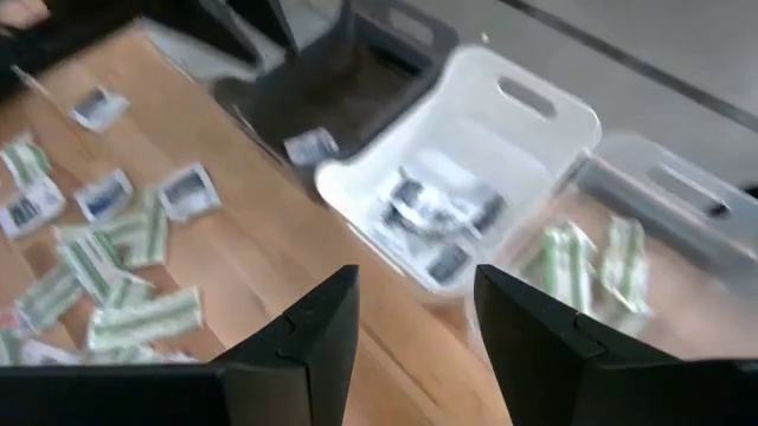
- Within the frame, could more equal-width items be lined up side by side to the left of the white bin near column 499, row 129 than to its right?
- Yes.
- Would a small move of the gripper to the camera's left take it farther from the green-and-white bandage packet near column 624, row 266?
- Yes.
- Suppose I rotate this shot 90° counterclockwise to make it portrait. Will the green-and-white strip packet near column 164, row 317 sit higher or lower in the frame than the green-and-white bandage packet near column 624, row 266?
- Lower.
